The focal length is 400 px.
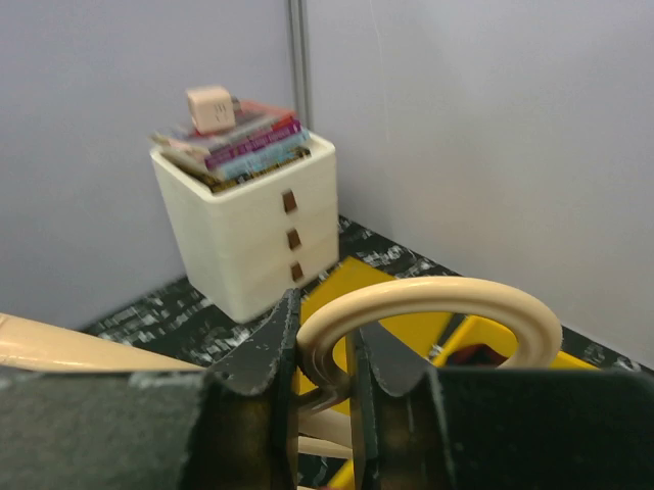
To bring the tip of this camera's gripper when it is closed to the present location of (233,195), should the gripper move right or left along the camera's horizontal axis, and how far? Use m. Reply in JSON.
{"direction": "left", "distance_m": 0.143}

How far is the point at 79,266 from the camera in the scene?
27.57 inches

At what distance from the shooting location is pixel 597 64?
1.625ft

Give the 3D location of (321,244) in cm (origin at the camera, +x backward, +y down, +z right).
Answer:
(-79.0, -1.0, -1.9)

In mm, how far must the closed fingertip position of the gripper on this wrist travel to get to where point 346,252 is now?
738

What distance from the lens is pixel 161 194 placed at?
0.755 metres

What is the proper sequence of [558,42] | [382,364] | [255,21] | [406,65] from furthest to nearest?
[255,21] → [406,65] → [558,42] → [382,364]

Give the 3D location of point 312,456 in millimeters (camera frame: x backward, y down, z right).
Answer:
(-524, 273, -25)

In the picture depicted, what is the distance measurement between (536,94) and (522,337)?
58.1cm

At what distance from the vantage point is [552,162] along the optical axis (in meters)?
0.587

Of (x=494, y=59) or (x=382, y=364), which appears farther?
(x=494, y=59)

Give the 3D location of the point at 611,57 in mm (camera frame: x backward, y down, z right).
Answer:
(-482, -234, 342)

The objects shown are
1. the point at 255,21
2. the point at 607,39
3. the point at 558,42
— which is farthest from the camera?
the point at 255,21

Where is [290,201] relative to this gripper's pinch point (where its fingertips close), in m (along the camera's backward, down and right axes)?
(-0.529, -0.100, -0.066)

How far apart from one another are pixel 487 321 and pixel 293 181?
0.383 m

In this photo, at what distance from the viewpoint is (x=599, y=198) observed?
564 mm

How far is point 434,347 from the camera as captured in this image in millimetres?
662

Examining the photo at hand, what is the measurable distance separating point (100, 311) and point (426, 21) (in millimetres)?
771

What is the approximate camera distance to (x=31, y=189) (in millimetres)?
608

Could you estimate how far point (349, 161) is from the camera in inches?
35.31

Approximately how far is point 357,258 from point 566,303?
0.401 meters

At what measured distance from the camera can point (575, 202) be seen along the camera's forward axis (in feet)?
1.933

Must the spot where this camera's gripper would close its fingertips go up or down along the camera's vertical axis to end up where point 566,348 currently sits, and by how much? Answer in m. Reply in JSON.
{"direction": "down", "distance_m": 0.144}

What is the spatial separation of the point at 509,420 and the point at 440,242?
2.667 ft

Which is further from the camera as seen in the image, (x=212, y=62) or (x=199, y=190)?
(x=212, y=62)

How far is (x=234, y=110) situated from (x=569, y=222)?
1.838 feet

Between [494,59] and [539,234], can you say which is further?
[539,234]
